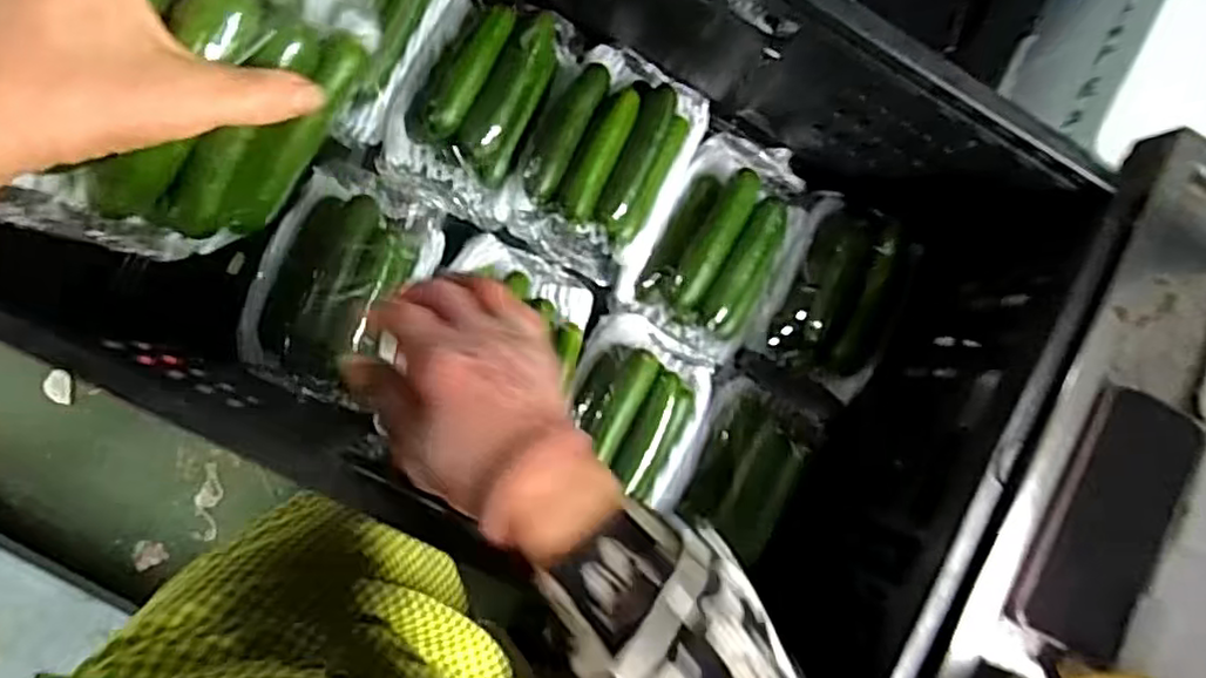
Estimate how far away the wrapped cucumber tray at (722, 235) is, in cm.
61.5
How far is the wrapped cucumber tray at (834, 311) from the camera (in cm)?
63.2
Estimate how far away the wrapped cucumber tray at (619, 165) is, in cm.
60.4
